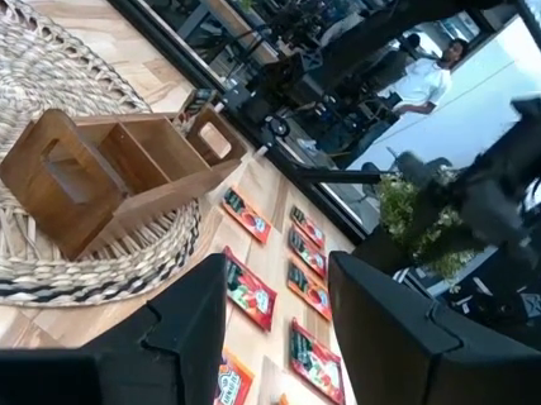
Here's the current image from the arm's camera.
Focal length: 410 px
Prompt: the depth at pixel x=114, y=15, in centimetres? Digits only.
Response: 64.2

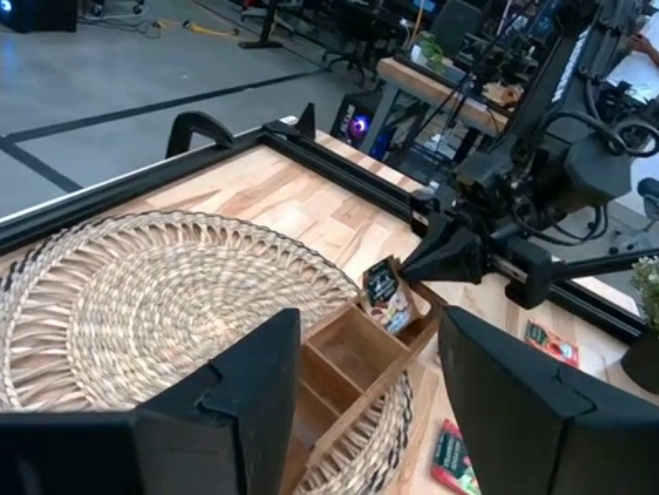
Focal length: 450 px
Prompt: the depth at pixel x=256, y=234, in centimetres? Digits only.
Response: 54.7

